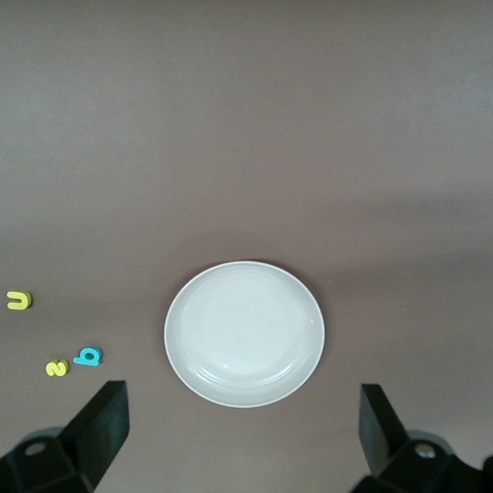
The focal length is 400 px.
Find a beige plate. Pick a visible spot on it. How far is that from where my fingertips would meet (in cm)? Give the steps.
Where the fingertips would meet: pixel (247, 392), depth: about 16.4 cm
Beige plate: pixel (244, 333), depth: about 51.4 cm
Forward = object depth - fingertip depth = 51.4 - 16.4 = 35.0 cm
Right of the fingertips: about -2.6 cm
Down from the fingertips: about 5.0 cm
Straight-line distance = sqrt(forward^2 + right^2 + down^2) = sqrt(35.0^2 + (-2.6)^2 + 5.0^2) = 35.5 cm
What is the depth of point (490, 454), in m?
0.58
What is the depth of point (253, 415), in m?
0.55
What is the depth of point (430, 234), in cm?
49.7
